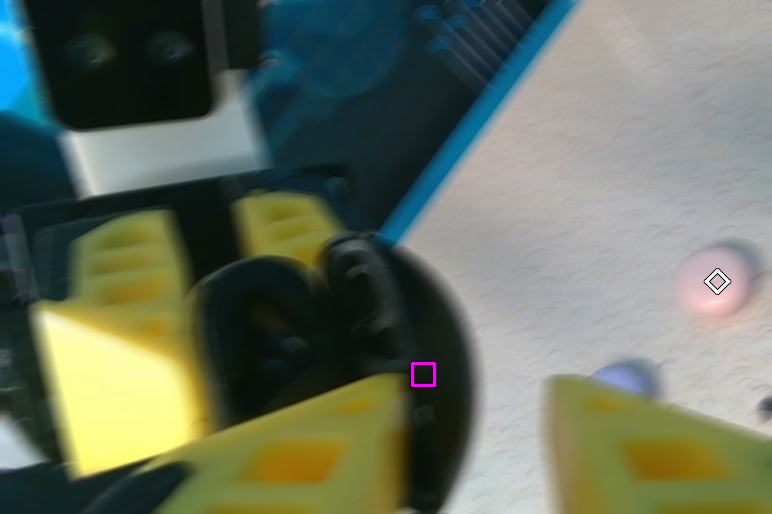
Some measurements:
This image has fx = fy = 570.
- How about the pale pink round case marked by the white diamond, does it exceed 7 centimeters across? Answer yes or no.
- no
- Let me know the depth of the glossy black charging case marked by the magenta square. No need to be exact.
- In this image, the depth of the glossy black charging case marked by the magenta square is roughly 9 centimeters.
